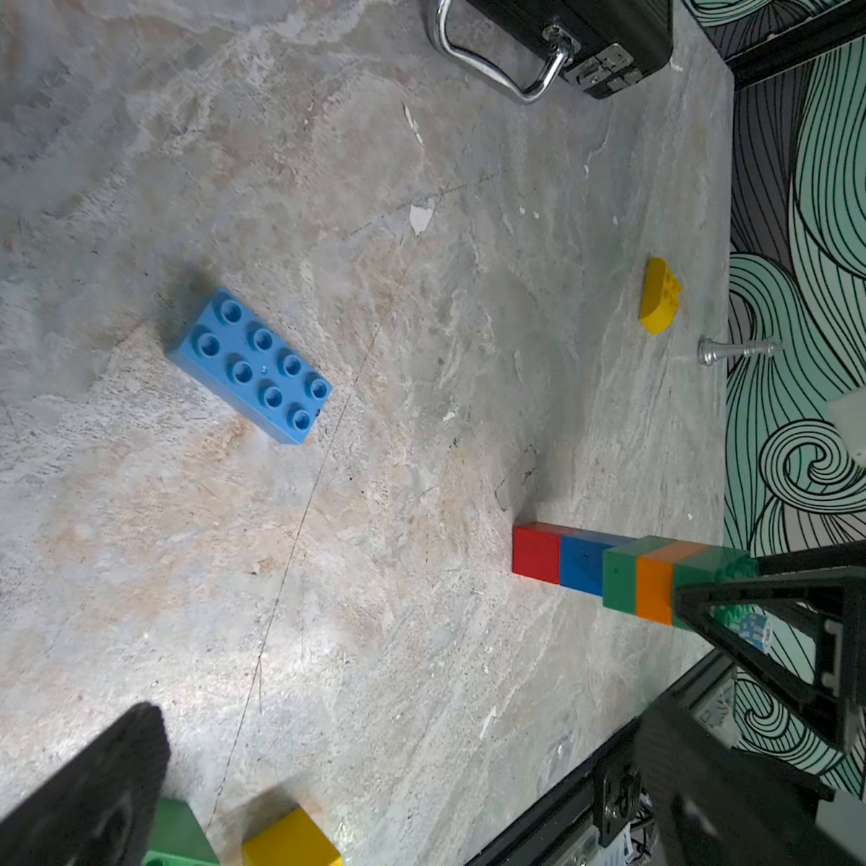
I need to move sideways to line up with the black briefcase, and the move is 13.8 cm to the right.
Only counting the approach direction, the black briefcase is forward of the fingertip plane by 35.5 cm.
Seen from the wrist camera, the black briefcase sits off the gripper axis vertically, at 16.7 cm up.
